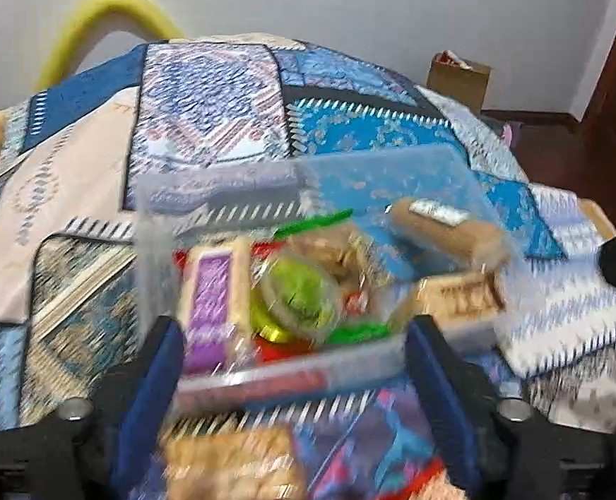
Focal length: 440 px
(1) Which object, point (128, 299) or point (569, 101), has more distance to the camera?
Solution: point (569, 101)
(2) Any idea how far point (487, 263) is from point (569, 101)? Use centimeters. Digits only.
Solution: 217.2
(3) How much larger is the depth of point (167, 62) than that of point (1, 443)? Use centimeters. Digits only.
Solution: 41.5
(4) Please estimate how far point (360, 268) lies from point (167, 62). Use centimeters. Digits only.
Solution: 37.2
(5) Point (605, 221) — depth? Use centimeters. Digits only.
Solution: 46.0
